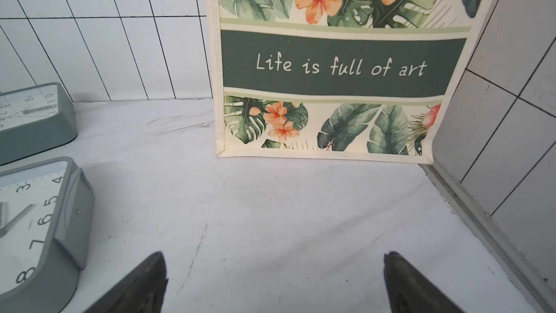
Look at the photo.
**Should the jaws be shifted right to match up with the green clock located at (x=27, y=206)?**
No.

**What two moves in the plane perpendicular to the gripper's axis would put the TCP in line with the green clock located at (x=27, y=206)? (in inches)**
left by 9.4, down by 2.5

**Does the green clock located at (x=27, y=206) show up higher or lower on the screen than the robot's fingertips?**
Higher.

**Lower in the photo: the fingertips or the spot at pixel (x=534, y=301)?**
The spot at pixel (x=534, y=301).

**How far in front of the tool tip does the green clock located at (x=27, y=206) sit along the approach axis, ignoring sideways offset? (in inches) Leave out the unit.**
3.8

